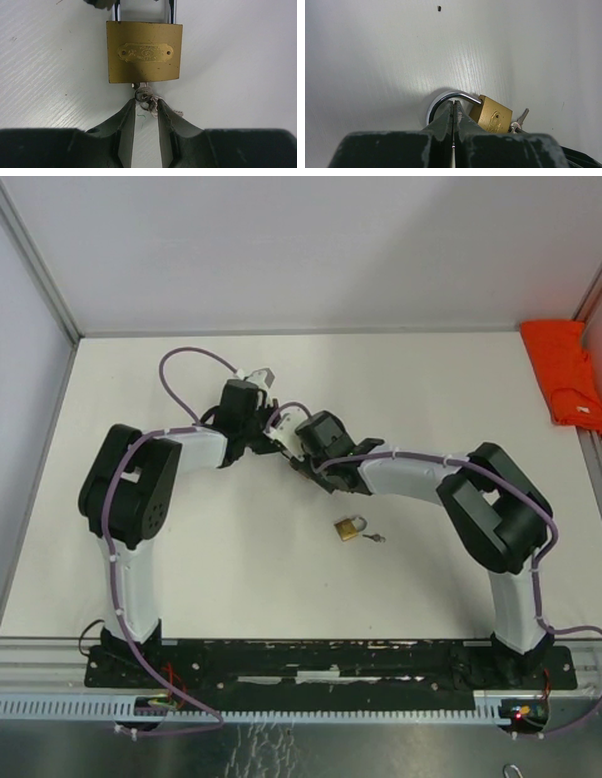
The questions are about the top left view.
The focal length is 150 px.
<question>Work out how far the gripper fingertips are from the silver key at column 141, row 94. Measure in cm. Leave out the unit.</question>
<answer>0.8</answer>
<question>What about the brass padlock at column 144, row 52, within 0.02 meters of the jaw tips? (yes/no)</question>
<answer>No.</answer>
